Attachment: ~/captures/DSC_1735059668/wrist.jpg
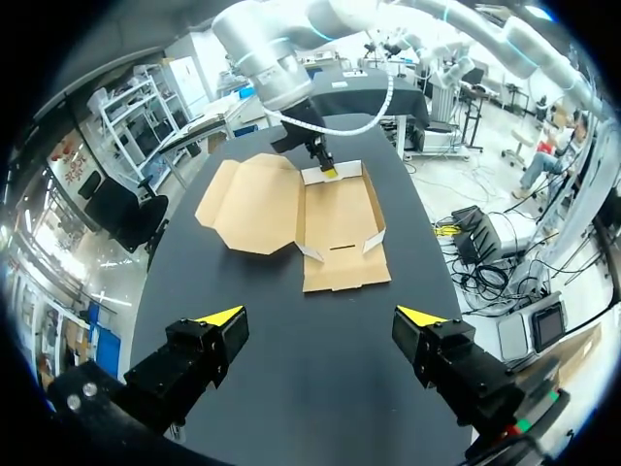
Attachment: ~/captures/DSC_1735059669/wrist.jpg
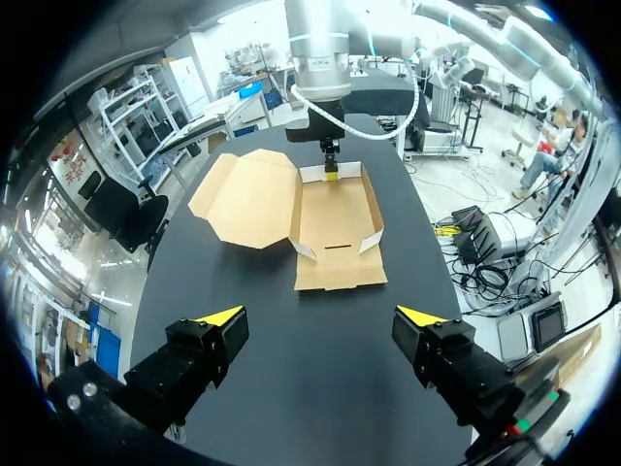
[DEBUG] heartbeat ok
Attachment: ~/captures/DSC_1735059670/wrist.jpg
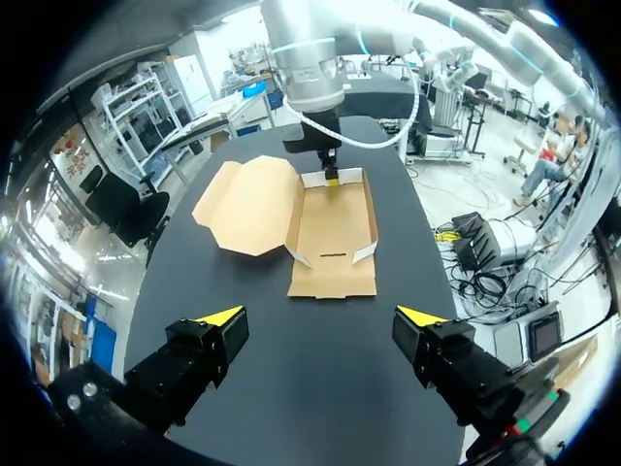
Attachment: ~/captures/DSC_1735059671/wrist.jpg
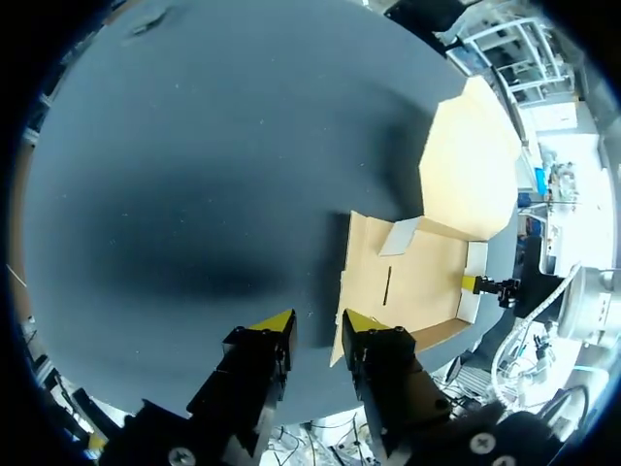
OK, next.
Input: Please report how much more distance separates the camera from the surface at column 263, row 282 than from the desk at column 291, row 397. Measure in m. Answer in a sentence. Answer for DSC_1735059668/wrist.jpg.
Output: The surface at column 263, row 282 is farther from the camera than the desk at column 291, row 397 by 0.120 m.
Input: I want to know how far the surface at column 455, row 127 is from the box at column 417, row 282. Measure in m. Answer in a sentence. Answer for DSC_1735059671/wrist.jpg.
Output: The distance of the surface at column 455, row 127 from the box at column 417, row 282 is about 0.186 m.
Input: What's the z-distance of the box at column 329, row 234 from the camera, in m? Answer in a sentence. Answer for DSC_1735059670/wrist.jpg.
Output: Seen from the camera, the box at column 329, row 234 lies at a depth of 0.386 m.
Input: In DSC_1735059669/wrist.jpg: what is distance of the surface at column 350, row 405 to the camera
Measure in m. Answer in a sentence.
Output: The surface at column 350, row 405 sits 0.210 m from the camera.
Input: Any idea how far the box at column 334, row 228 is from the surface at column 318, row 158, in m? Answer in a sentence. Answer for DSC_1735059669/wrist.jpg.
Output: Between the box at column 334, row 228 and the surface at column 318, row 158, the distance is 0.260 m.
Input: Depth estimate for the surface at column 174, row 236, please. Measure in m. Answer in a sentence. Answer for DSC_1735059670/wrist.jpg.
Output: By my estimate, the surface at column 174, row 236 is 0.467 m from the camera.
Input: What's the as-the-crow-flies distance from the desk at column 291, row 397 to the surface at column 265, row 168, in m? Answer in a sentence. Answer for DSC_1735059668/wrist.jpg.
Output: distance from the desk at column 291, row 397 to the surface at column 265, row 168 is roughly 0.437 m
